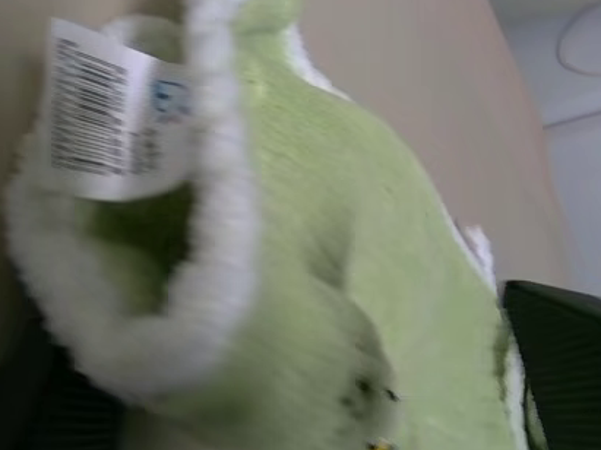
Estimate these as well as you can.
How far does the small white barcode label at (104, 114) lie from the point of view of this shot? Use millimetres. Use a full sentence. The small white barcode label at (104, 114) sits about 78 mm away.
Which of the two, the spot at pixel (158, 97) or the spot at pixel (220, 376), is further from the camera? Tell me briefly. My answer is the spot at pixel (158, 97).
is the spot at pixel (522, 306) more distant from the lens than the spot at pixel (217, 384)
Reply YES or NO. YES.
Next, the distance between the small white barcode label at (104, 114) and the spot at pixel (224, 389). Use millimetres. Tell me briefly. About 41 mm apart.
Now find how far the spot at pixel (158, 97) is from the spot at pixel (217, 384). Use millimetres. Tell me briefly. About 44 mm, straight-line.
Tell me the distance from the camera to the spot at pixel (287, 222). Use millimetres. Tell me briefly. Approximately 80 mm.
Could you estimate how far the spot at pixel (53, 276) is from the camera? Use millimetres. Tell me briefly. Looks like 67 mm.
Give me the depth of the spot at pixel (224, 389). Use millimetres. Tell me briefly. 62 mm from the camera.
